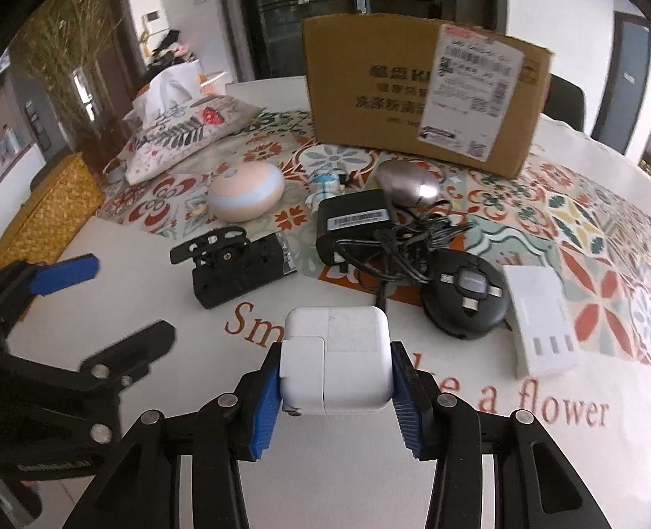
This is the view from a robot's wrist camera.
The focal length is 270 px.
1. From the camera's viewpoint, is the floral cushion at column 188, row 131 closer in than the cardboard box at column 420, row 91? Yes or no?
no
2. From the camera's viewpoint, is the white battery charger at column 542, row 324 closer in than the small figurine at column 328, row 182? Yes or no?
yes
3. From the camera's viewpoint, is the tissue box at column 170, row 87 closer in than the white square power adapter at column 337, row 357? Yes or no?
no
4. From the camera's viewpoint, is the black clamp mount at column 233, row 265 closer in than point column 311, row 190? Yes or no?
yes
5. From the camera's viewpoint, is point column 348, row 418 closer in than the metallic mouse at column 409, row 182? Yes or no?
yes
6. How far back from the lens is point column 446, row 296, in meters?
0.134
